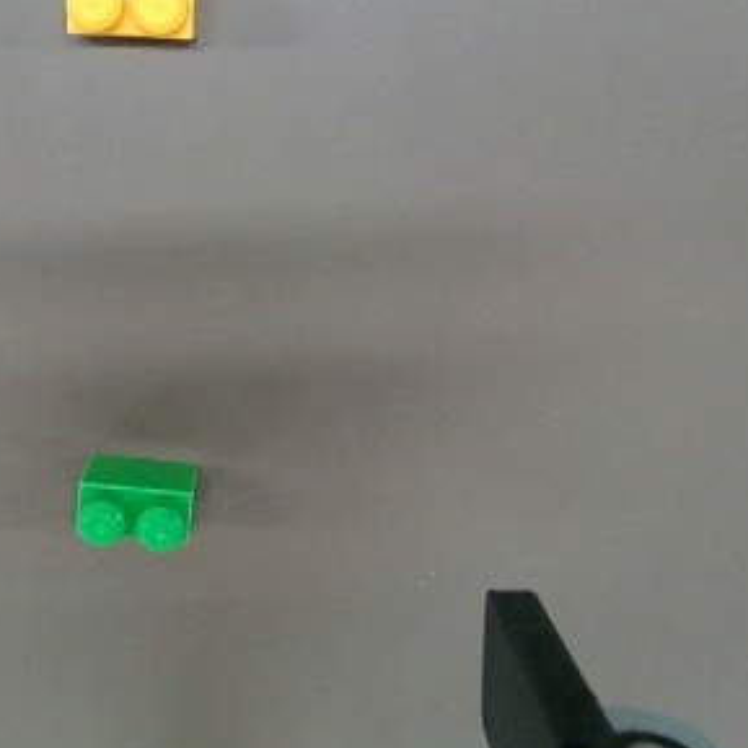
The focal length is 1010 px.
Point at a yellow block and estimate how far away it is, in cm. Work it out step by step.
Location: (107, 1)
Opposite edges: (65, 2), (192, 8)
Size in the image = √((192 − 65)² + (8 − 2)²) = 127 px
Physical size ≈ 6.2 cm
Depth = focal length × physical size ÷ size in the image = 1010 × 6.2 ÷ 127 = 49.3 cm
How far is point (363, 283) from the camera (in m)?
0.563
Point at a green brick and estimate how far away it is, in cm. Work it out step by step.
Location: (141, 498)
Opposite edges: (78, 500), (191, 506)
Size in the image = √((191 − 78)² + (506 − 500)²) = 113 px
Physical size ≈ 6.2 cm
Depth = focal length × physical size ÷ size in the image = 1010 × 6.2 ÷ 113 = 55.4 cm
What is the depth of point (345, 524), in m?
0.594
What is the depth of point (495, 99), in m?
0.542
